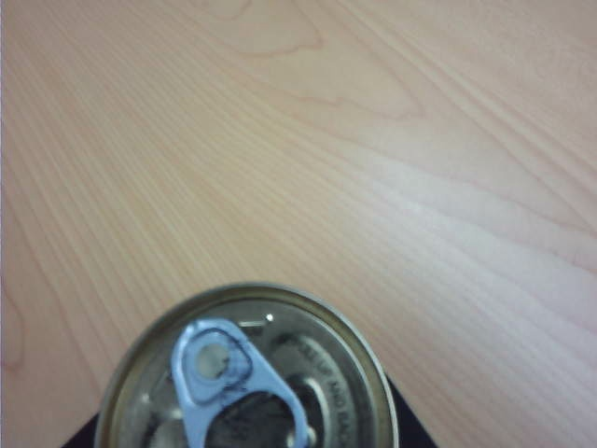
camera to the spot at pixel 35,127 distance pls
Around 23.6 cm.
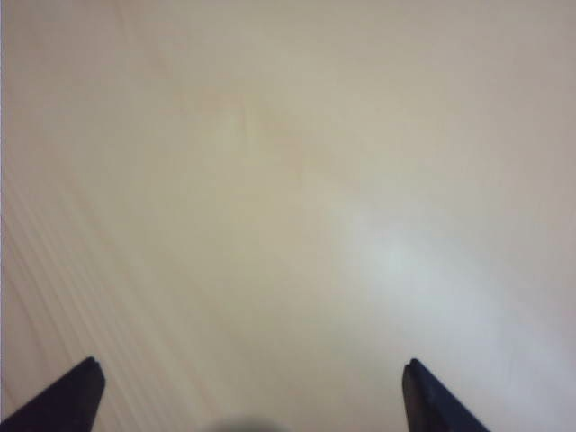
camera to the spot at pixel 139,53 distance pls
Around 38.3 cm.
